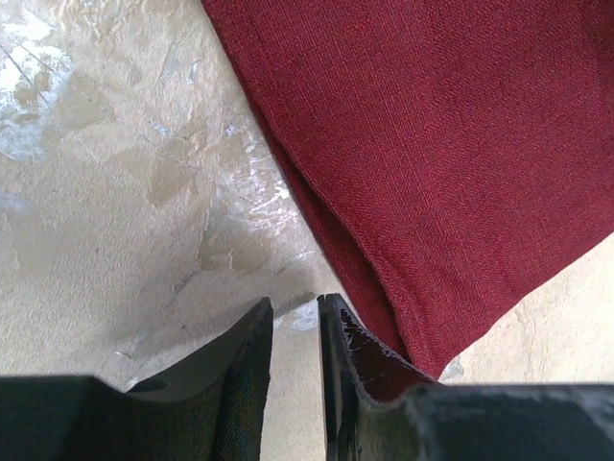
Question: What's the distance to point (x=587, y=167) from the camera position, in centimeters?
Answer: Around 18.8 cm

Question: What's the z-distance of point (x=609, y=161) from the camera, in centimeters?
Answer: Around 19.2 cm

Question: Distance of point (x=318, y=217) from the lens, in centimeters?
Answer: Around 14.5 cm

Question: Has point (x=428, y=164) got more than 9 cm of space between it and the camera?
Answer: Yes

